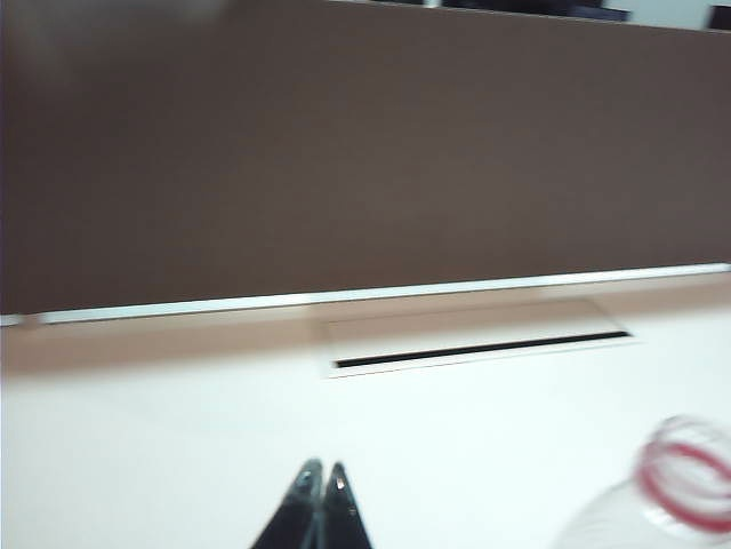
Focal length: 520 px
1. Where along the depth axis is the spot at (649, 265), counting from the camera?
Around 30.0 in.
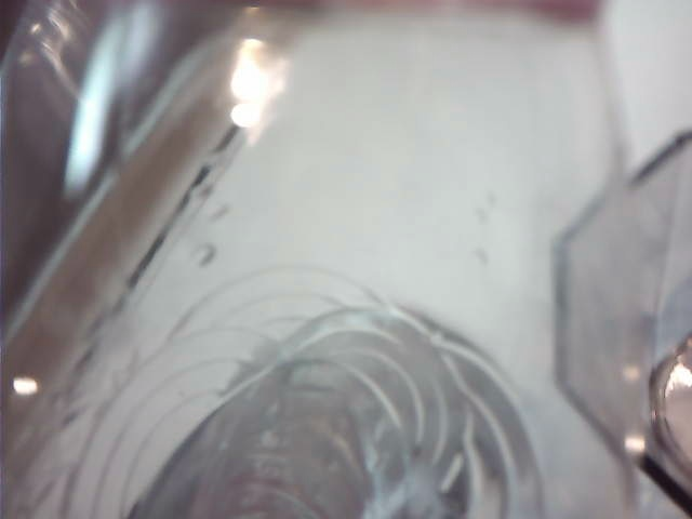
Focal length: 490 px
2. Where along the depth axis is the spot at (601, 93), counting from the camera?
Around 8.8 in.
